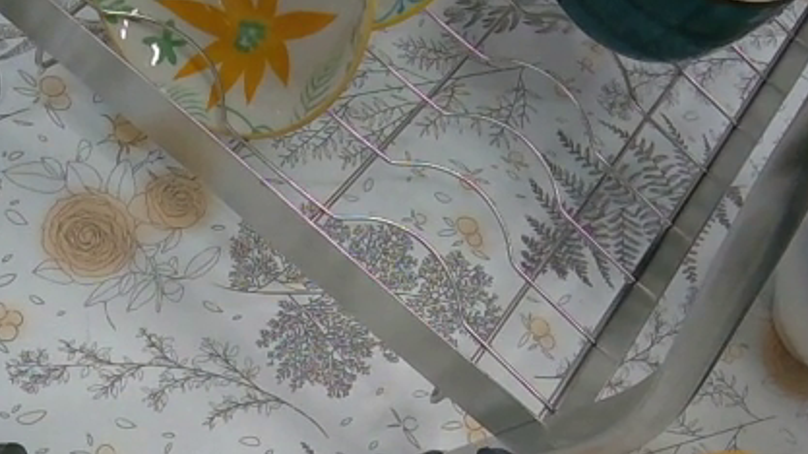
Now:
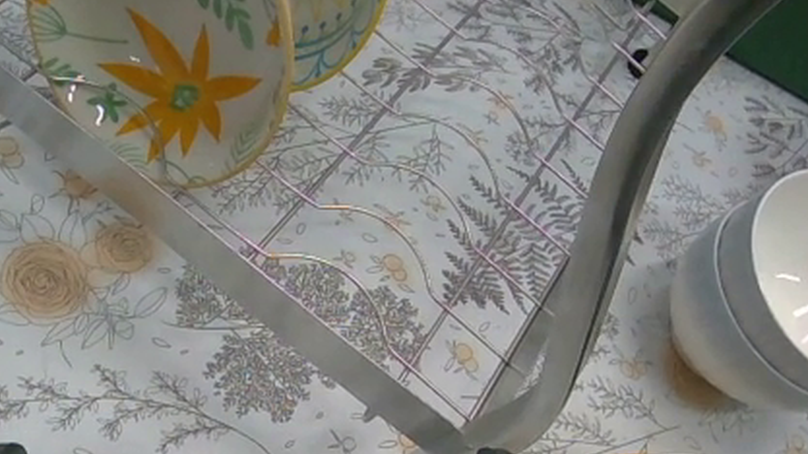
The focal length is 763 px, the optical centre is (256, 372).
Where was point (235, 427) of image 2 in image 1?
[288, 402]
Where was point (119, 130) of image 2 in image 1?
[176, 74]
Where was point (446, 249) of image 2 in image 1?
[527, 212]
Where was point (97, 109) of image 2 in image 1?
[153, 49]
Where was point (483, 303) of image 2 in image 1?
[564, 273]
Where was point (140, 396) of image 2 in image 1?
[188, 365]
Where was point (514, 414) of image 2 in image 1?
[611, 418]
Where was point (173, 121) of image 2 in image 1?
[236, 63]
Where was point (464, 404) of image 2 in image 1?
[540, 386]
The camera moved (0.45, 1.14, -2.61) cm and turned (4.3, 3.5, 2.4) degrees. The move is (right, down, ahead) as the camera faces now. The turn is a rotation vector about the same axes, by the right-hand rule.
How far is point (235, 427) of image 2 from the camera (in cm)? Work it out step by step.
In image 1: (288, 402)
Lens distortion: small
Without the rotation = (288, 402) rotated by (-4.3, -3.5, -2.4) degrees = (244, 459)
Shift in y = 459 - 427 = 32 px
Pixels from centre = 459 - 372 = 87 px
Depth = (focal length · move down - pixels from centre · move ahead) / shift = (763 · 1.14 - 87 · (-2.61)) / 32 = (869.82 - (-227.07)) / 32 = 1096.89 / 32 = 34.3 cm
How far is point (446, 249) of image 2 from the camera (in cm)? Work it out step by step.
In image 1: (527, 212)
Lens distortion: small
Without the rotation = (527, 212) rotated by (-4.3, -3.5, -2.4) degrees = (467, 264)
Shift in x = 467 - 446 = 21 px
Pixels from centre = 467 - 256 = 211 px
Depth = (focal length · move right - pixels from centre · move ahead) / shift = (763 · 0.45 - 211 · (-2.61)) / 21 = (343.35 - (-550.71)) / 21 = 894.06 / 21 = 42.6 cm
